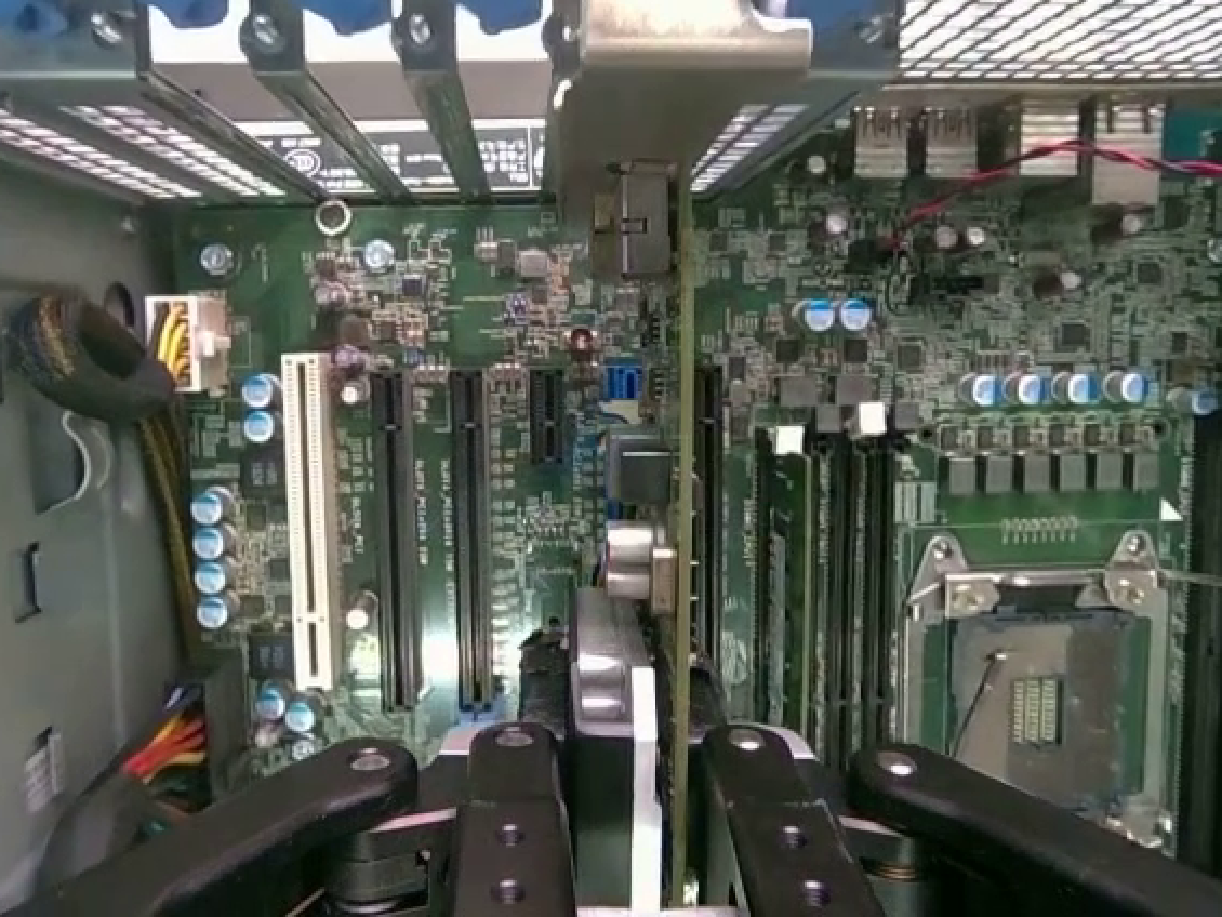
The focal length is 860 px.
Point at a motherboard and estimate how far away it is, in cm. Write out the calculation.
Position in the image: (950, 403)
Opposite edges: (190, 420), (1190, 504)
Span in the image = √((1190 - 190)² + (504 - 420)²) = 1004 px
Real span ≈ 27.5 cm
Distance from the camera = focal length × real span / span in the image = 860 × 27.5 / 1004 = 23.6 cm
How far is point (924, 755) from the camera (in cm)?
10.3
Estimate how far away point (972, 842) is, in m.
0.09
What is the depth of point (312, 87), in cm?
12.4
